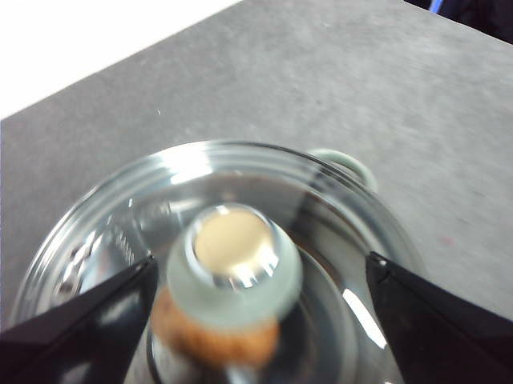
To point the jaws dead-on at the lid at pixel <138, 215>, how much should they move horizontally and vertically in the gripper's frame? left: 8.9 cm; down: 3.5 cm
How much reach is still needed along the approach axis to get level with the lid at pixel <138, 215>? 12.4 cm
